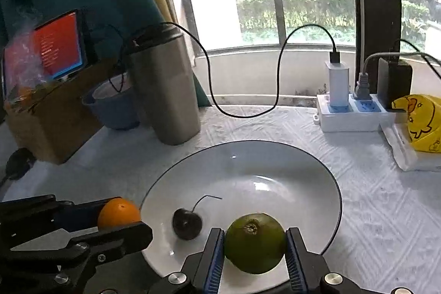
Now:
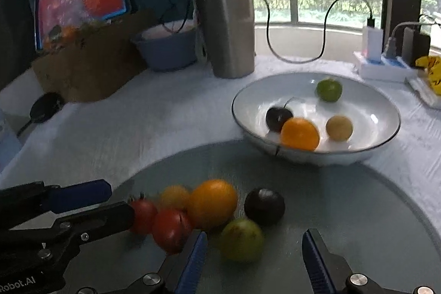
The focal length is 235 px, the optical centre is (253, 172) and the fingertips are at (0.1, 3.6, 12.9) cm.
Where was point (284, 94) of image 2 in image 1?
[202, 183]
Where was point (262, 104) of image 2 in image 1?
[175, 198]
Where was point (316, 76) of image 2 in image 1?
[252, 146]
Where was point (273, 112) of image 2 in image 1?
[179, 216]
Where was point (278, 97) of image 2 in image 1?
[194, 189]
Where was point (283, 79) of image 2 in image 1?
[205, 160]
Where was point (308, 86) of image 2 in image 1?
[232, 167]
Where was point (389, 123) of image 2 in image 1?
[328, 215]
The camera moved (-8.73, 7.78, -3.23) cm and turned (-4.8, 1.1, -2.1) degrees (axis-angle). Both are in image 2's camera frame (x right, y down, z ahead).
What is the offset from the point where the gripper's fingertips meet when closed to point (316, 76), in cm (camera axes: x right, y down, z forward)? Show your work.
Match in image 1: (252, 146)
Lens distortion: too large to triangulate
Depth ≈ 28.9 cm
Right of the camera ≈ 8.4 cm
Down from the camera ≈ -12.9 cm
Offset = (right, down, depth) − fingertips = (8.4, -12.9, 28.9) − (0.1, 3.6, 12.9) = (8.3, -16.5, 16.0) cm
Between the fingers? no
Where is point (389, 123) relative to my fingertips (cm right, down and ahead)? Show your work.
Match in image 1: (328, 215)
Lens distortion: too large to triangulate
Depth ≈ 20.6 cm
Right of the camera ≈ 13.8 cm
Down from the camera ≈ -4.9 cm
Offset = (right, down, depth) − fingertips = (13.8, -4.9, 20.6) − (0.1, 3.6, 12.9) = (13.7, -8.5, 7.7) cm
Between the fingers? no
